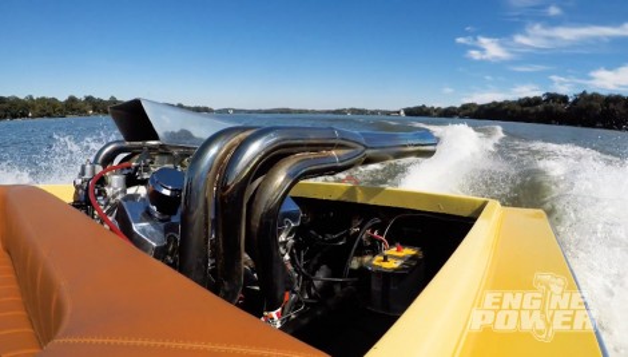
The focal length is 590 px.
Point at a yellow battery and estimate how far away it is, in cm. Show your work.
Location: (396, 278)
Endpoints: (381, 312), (410, 246)
Span in the image = sqrt((410 - 381)^2 + (312 - 246)^2) = 72 px
Real span: about 24.6 cm
Depth = focal length * real span / span in the image = 590 * 24.6 / 72 = 201.6 cm
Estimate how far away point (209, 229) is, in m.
1.345
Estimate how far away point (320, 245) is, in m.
2.328
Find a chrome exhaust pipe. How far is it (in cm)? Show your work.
Location: (246, 167)
Endpoints: (179, 253), (428, 133)
Span in the image = sqrt((428 - 179)^2 + (253 - 133)^2) = 276 px
Real span: about 62.9 cm
Depth = focal length * real span / span in the image = 590 * 62.9 / 276 = 134.5 cm
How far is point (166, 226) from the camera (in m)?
1.590
